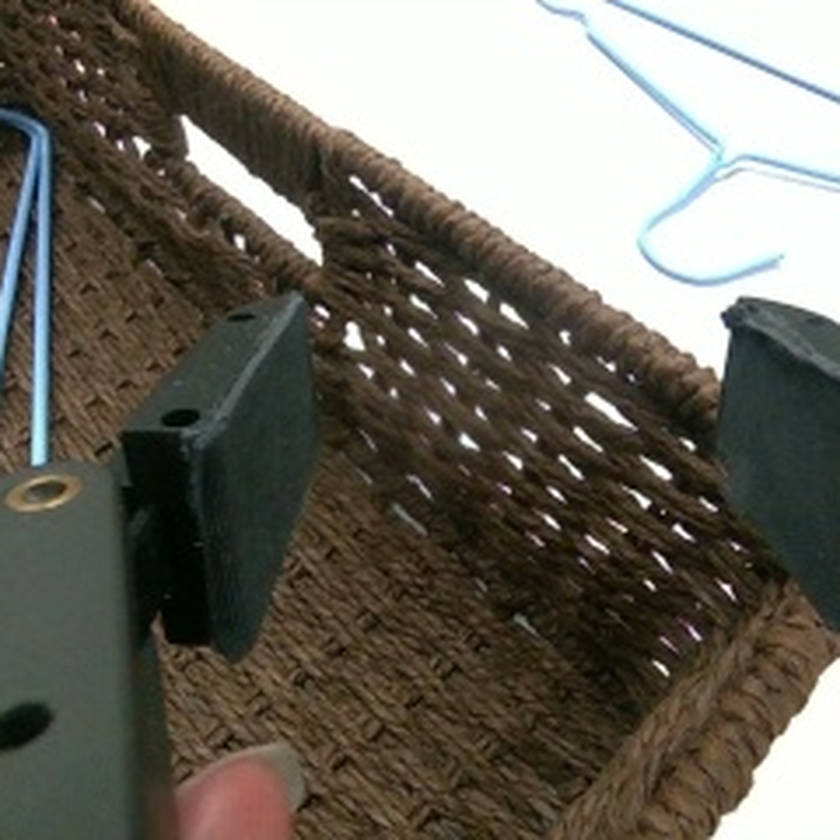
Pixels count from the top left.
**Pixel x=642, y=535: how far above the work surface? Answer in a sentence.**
Its height is 3.0 inches.

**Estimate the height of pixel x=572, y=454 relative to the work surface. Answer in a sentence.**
It's 3.2 inches up.

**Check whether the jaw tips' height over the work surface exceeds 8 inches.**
Nope

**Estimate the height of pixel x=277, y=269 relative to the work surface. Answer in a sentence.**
Its height is 2.3 inches.

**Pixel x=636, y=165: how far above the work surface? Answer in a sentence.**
Its height is 0.0 inches.

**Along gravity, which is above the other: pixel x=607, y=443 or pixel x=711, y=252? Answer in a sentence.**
Pixel x=607, y=443 is higher.

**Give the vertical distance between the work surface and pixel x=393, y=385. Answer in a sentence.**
Its height is 2.2 inches.

